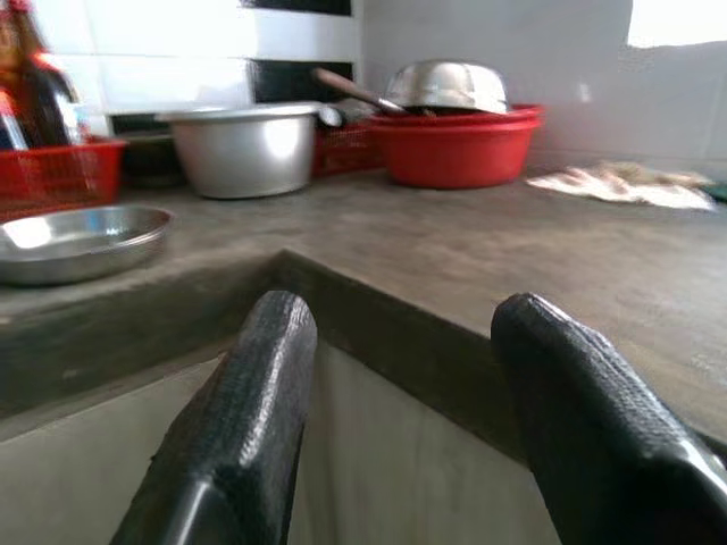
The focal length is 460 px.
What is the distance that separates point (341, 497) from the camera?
516 mm

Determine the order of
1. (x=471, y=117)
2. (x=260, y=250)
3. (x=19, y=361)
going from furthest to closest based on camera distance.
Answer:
(x=471, y=117) → (x=260, y=250) → (x=19, y=361)

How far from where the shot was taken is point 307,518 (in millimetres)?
549

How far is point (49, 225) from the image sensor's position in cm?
44.8

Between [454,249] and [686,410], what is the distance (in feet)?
0.764

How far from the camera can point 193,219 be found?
1.763ft

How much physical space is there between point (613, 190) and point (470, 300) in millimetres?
411

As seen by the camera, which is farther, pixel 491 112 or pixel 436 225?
pixel 491 112

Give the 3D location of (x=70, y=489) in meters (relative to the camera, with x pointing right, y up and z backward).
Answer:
(-0.233, -0.177, -0.367)

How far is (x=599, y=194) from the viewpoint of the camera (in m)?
0.592

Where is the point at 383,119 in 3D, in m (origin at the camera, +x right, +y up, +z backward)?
(0.030, 0.214, -0.661)

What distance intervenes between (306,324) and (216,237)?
0.399 m

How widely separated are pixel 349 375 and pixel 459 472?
127mm

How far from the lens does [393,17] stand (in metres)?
0.957

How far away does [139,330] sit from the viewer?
1.193ft

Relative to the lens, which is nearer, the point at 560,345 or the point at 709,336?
the point at 560,345

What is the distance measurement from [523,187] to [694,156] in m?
0.231

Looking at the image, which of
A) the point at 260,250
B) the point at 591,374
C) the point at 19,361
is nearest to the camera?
the point at 591,374

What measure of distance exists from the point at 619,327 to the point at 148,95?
0.842m

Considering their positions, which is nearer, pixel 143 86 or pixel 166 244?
pixel 166 244

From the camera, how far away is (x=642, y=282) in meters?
0.332

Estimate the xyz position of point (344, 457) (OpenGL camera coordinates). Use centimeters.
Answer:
(-1.9, -19.8, -48.2)

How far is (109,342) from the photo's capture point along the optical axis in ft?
1.156
